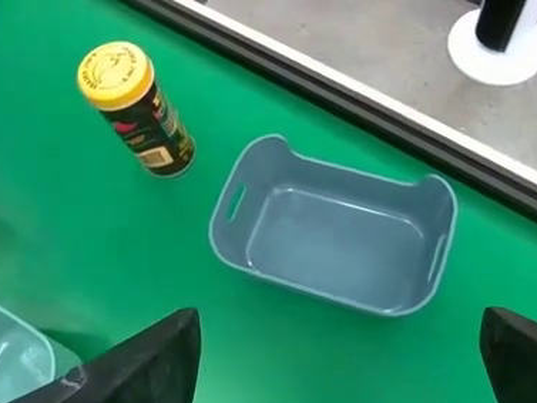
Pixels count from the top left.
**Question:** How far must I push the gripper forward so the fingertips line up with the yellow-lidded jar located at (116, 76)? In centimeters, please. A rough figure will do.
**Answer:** About 23 centimeters.

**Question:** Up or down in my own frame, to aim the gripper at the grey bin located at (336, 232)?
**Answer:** Down.

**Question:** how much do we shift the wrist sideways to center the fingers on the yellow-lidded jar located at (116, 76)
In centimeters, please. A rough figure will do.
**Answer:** Left 14 centimeters.

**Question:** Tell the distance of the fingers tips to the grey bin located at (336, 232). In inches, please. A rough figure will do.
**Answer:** About 10 inches.

